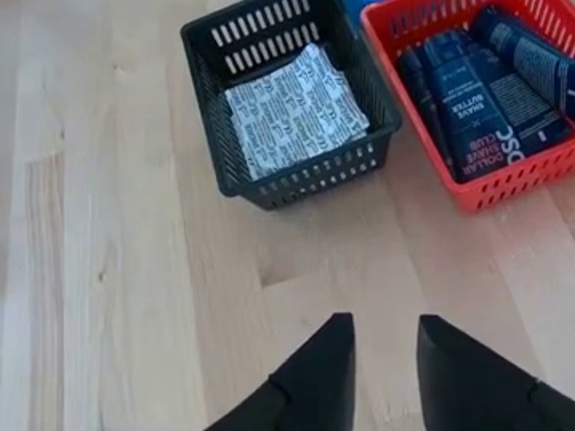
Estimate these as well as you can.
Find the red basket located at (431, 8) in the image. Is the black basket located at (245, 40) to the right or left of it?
left

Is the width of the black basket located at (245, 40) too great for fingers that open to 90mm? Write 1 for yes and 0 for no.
1

